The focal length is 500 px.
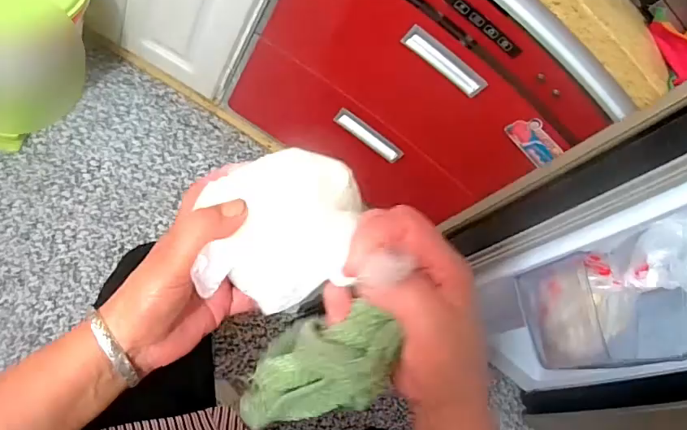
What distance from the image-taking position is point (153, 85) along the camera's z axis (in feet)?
3.615

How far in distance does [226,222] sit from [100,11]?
96.0cm

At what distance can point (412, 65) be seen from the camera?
936mm

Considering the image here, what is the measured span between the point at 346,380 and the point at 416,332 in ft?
0.162

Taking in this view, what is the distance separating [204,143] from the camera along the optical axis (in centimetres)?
111.9

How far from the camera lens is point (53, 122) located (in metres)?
0.952

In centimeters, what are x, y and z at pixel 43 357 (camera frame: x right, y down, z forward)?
(-20.2, 9.2, 28.5)

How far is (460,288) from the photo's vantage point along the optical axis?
0.279 meters

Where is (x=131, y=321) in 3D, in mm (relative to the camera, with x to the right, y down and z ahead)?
(-133, 66, 291)

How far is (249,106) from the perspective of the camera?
1.060 meters

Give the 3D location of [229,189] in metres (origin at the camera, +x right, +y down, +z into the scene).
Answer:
(-0.074, -0.017, 0.323)

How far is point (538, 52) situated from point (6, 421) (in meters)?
0.778

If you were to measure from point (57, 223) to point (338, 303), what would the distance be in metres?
0.827

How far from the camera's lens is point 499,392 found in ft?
4.099

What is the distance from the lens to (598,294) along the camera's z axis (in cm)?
47.8

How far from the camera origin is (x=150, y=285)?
0.292 metres

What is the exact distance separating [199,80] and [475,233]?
0.752 m

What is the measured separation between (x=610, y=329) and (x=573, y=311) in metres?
0.064
